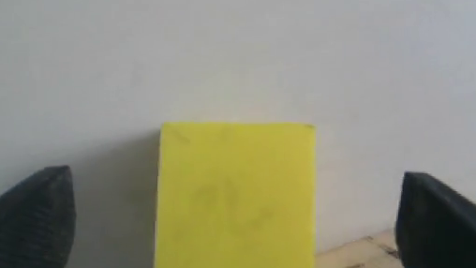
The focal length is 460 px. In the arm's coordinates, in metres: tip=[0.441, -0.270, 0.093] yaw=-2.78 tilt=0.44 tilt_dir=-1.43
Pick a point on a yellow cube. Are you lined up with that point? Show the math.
Yellow cube: pixel (235, 222)
Where the gripper would land: (226, 174)
Error right in the image ~ 0.003 m
Error up in the image ~ -0.017 m
Image right, in the arm's axes = (cos(yaw), sin(yaw)) = (cos(-2.78), sin(-2.78)) = (-0.935, -0.354)
Image up, in the arm's axes = (-sin(yaw), cos(yaw)) = (0.354, -0.935)
Move = error right * image right + error up * image up = 0.003 * (-0.935, -0.354) + (-0.017) * (0.354, -0.935) = (-0.009, 0.015) m
Target = tip + move = (0.441, -0.270) + (-0.009, 0.015) = (0.432, -0.255) m
Length of the move = sqrt((-0.009)**2 + 0.015**2) = 0.017 m
Lined up (within 0.02 m)? 0.017 < 0.02, so yes
